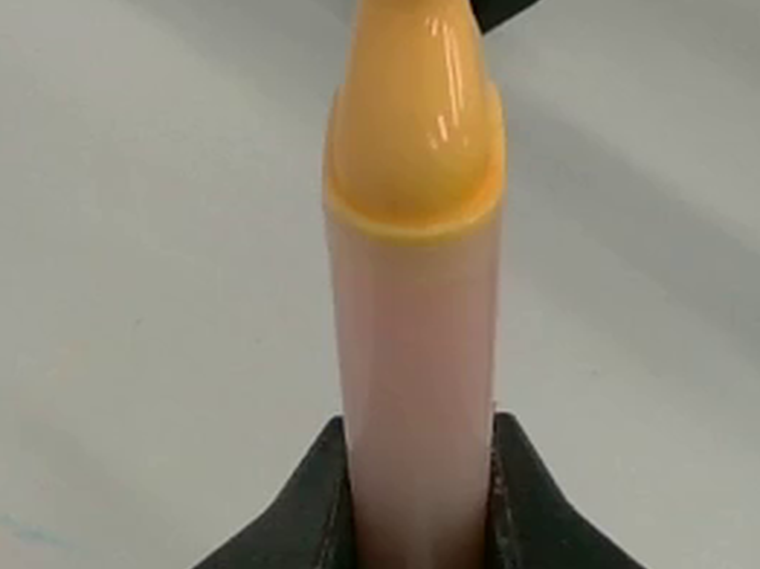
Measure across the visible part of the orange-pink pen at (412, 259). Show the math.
Real span ≈ 1.3 cm
Endpoints: (332, 259), (497, 259)
Span in pixels = 497 − 332 = 165 px
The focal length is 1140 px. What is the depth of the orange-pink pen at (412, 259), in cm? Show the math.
Depth = focal length × real span / span in pixels = 1140 × 1.3 / 165 = 9.0 cm
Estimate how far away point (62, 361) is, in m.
0.39
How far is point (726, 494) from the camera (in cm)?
44.2
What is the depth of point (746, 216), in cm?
55.3
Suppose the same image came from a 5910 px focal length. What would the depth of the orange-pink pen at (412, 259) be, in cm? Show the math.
Depth = focal length × real span / span in pixels = 5910 × 1.3 / 165 = 46.6 cm
